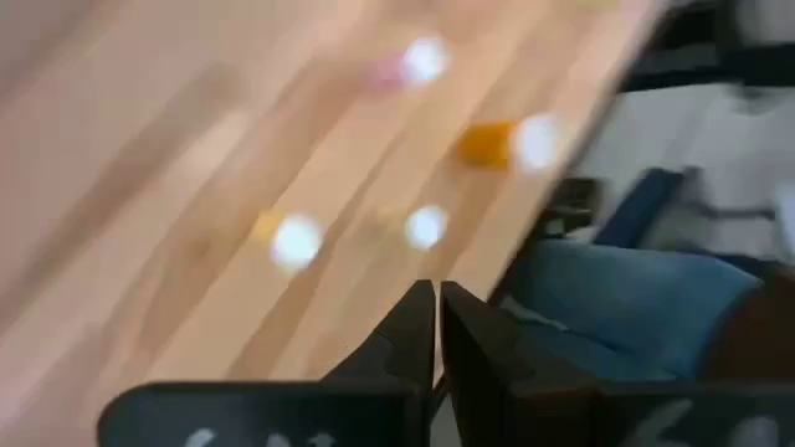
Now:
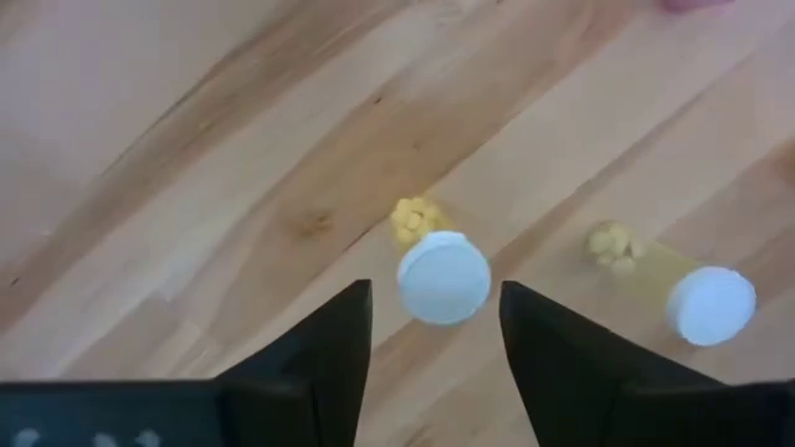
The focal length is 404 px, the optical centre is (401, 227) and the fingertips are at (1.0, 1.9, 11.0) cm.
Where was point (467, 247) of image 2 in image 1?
[308, 231]
